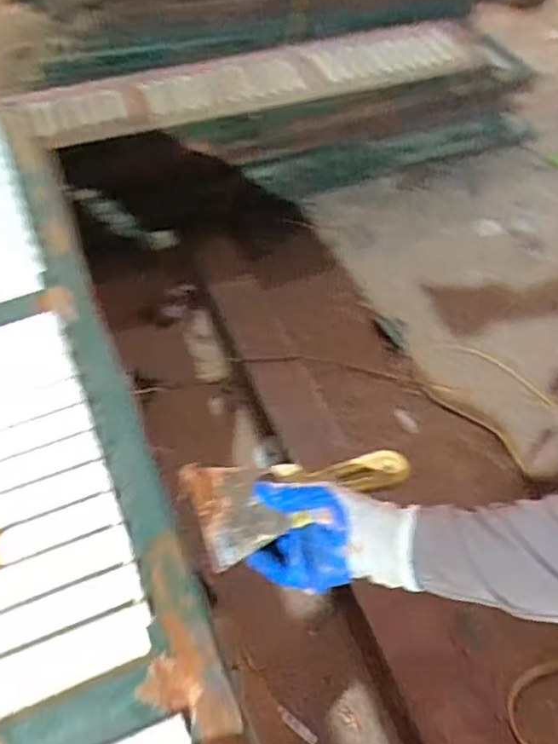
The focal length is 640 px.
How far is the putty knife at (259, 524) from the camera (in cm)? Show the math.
Edge pixels: (207, 557), (404, 455)
Real span parallel to the image plane ≈ 20.2 cm
Apparent span = √((404 - 207)² + (557 - 455)²) = 222 px
Distance from the camera = focal length · real span / apparent span = 640 · 20.2 / 222 = 58.2 cm
